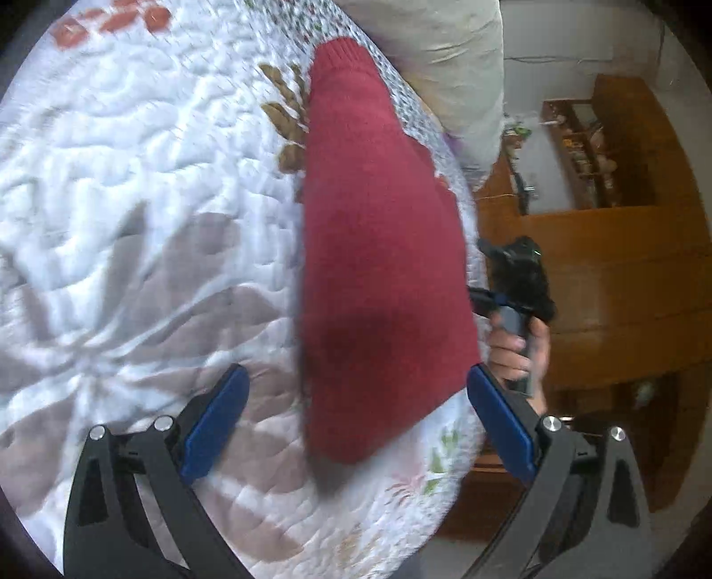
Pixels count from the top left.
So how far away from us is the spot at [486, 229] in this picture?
Maybe 1.62 m.
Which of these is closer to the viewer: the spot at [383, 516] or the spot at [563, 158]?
It's the spot at [383, 516].
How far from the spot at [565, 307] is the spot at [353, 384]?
Approximately 1.79 m.
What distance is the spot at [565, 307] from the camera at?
I'd say 1.36 m.
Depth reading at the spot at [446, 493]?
Around 0.35 m.
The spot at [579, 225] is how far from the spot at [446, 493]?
~1.77 m
